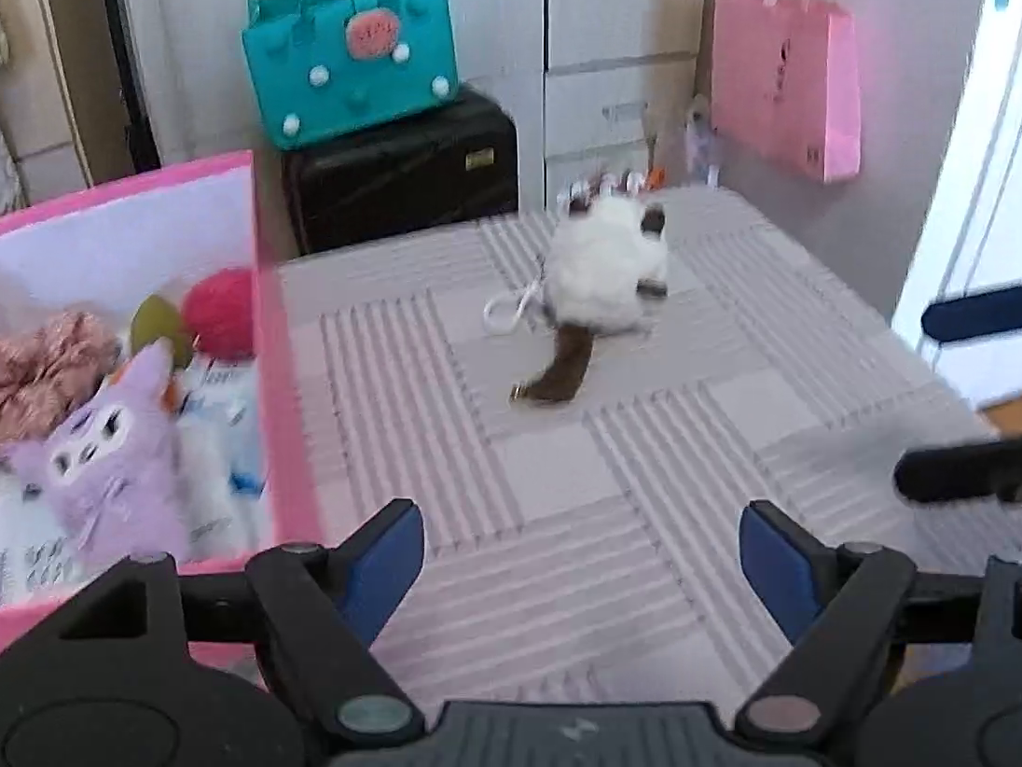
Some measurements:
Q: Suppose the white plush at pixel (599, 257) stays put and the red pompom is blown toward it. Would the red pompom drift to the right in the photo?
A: yes
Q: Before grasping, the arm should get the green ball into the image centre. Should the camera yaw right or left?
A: left
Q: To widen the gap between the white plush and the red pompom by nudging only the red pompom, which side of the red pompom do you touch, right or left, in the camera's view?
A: right
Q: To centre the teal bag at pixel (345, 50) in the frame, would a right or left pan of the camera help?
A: left
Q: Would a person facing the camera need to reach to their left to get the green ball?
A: no
